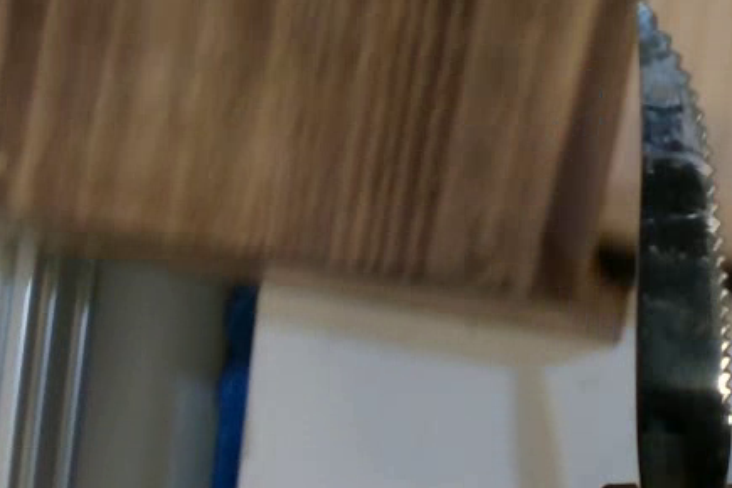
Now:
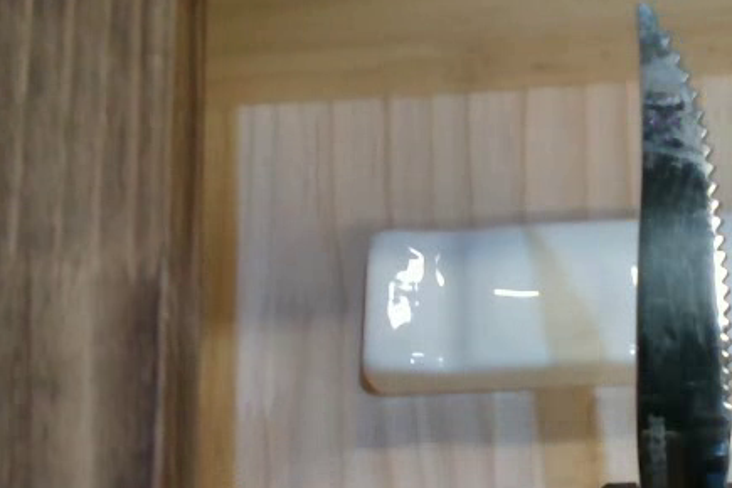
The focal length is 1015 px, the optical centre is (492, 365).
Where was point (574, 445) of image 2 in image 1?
out of view
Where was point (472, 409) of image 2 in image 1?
out of view
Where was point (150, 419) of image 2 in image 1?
out of view
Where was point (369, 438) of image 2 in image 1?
out of view
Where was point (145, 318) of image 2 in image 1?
out of view
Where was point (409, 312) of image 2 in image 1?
out of view
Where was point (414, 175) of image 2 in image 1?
out of view
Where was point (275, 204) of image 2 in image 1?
out of view
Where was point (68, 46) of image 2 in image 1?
out of view
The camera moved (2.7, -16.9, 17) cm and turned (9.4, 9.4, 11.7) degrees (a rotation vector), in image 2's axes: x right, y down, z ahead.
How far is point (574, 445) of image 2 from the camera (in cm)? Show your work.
Match in image 1: out of view, so can't triangulate
Depth ≈ 27.7 cm
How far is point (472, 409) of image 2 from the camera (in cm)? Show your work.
Match in image 1: out of view, so can't triangulate
Depth ≈ 28.2 cm
